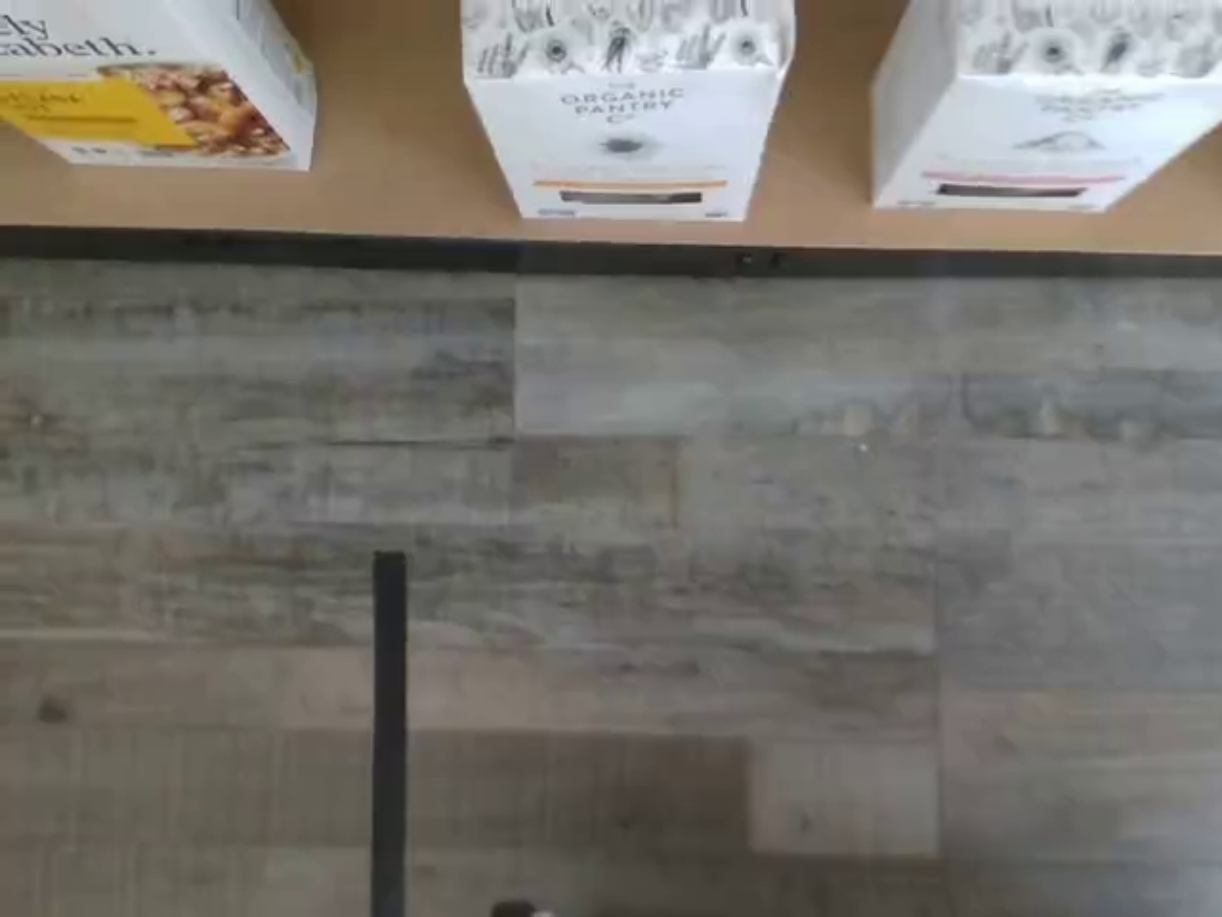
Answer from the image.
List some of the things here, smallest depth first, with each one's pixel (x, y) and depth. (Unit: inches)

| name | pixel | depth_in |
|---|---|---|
| white cereal box | [1072, 106] | 17.9 |
| white cereal box | [650, 109] | 18.2 |
| white cereal box | [121, 83] | 19.9 |

